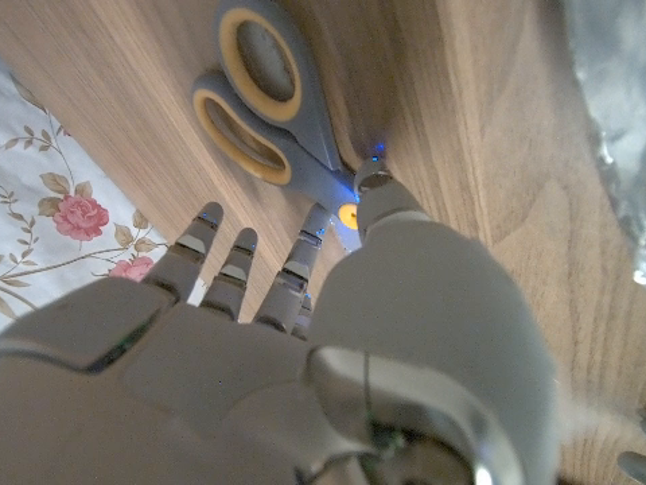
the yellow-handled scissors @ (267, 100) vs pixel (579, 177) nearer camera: pixel (579, 177)
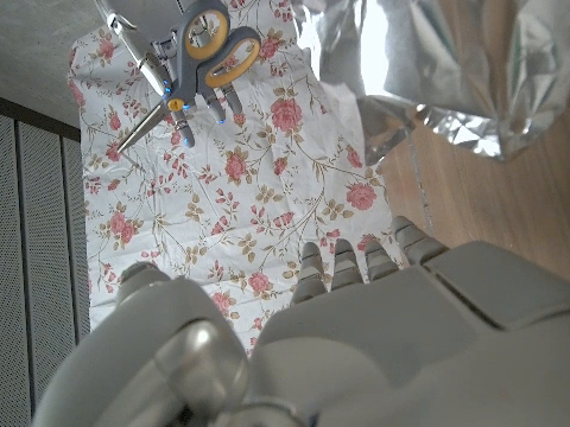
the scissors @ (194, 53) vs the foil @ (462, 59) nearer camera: the foil
